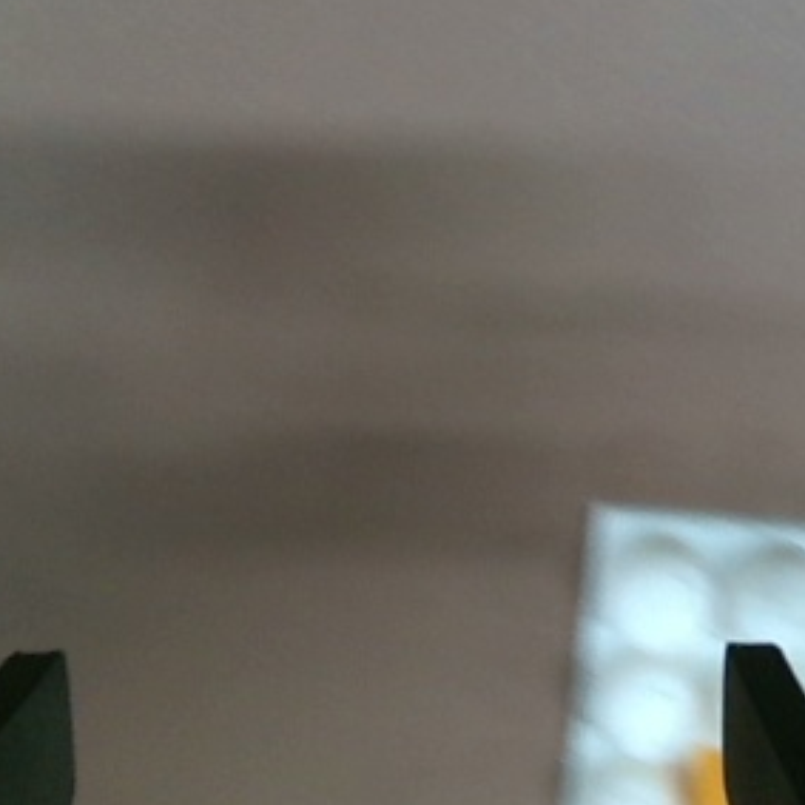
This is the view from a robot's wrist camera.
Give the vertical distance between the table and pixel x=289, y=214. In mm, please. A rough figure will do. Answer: 0
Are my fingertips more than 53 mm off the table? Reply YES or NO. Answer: YES
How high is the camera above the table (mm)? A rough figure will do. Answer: 278
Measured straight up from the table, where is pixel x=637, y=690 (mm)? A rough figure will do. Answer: 15
